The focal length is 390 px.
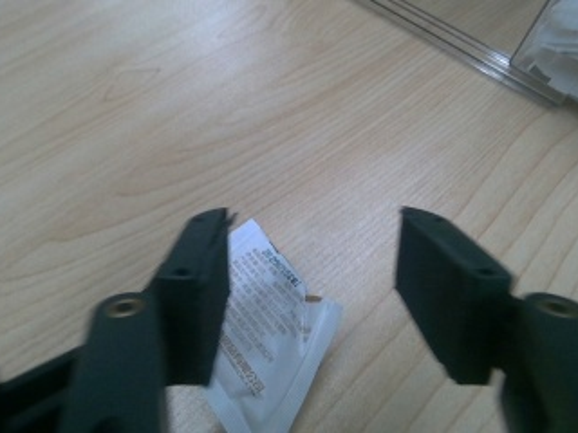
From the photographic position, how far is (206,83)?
187mm

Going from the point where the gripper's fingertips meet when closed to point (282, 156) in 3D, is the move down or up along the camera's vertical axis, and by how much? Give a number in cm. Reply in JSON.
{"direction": "up", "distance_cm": 3.2}

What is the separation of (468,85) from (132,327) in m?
0.189

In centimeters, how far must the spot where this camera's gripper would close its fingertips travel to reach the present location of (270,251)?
3.1

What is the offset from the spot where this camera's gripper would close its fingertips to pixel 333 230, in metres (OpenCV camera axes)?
(0.011, -0.001, 0.038)

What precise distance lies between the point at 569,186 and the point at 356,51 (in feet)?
0.375

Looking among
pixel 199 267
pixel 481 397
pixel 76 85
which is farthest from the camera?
pixel 76 85

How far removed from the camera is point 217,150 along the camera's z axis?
168 mm

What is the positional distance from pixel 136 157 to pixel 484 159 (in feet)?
0.488

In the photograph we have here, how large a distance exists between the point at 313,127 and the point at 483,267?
117 mm

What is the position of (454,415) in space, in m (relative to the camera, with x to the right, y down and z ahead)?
(0.050, 0.061, 0.121)

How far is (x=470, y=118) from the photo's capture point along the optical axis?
18.1cm

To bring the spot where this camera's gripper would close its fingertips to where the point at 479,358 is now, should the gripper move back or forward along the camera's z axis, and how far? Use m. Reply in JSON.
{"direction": "back", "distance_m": 0.038}

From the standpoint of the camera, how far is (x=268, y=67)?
0.194 m

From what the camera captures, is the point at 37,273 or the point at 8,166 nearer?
the point at 37,273

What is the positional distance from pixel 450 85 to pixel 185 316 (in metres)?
0.175

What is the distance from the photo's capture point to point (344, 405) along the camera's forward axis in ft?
0.398

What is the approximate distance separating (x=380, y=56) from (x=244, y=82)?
7.0 cm

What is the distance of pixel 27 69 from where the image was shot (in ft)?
0.619

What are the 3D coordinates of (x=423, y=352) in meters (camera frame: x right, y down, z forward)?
(0.044, 0.045, 0.130)

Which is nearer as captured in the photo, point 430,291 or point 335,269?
point 430,291

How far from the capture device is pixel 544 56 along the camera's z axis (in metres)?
0.174

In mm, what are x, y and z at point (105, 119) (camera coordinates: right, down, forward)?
(-84, -44, 174)

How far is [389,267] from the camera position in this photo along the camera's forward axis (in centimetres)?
14.4

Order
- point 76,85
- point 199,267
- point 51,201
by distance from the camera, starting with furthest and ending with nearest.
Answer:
1. point 76,85
2. point 51,201
3. point 199,267

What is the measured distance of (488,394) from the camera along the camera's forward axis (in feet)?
0.409

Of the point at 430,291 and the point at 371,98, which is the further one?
the point at 371,98
